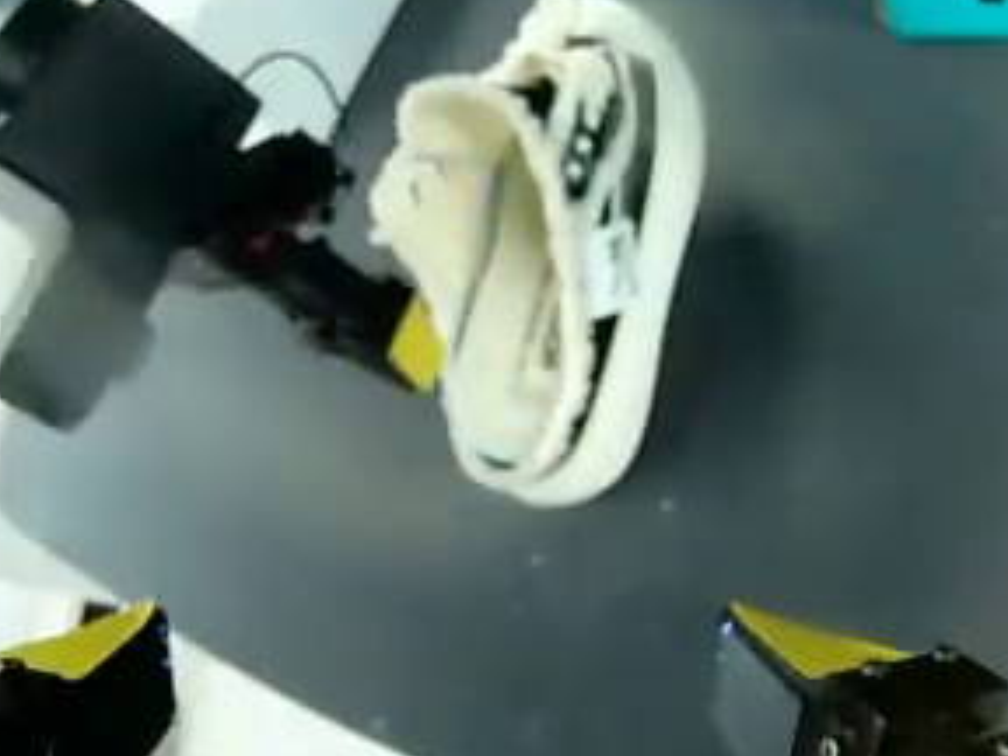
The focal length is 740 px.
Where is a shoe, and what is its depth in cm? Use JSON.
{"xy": [554, 176], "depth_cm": 25.6}
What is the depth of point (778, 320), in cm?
29.3
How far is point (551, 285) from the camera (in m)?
0.32
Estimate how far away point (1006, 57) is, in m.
0.26
